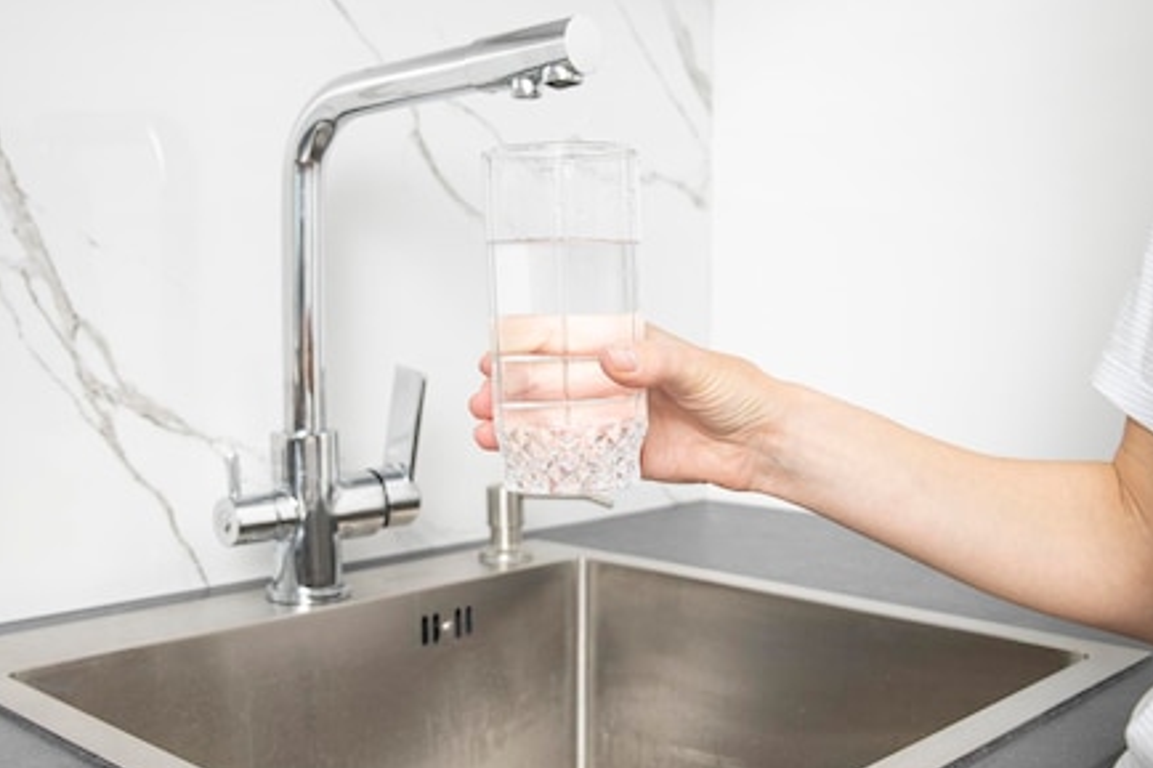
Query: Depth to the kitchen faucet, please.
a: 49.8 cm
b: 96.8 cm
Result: b
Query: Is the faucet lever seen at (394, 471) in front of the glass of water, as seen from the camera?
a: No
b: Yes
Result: a
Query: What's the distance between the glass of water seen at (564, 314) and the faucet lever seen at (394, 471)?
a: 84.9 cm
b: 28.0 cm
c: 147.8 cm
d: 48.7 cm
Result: b
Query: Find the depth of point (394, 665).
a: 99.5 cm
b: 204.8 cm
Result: a
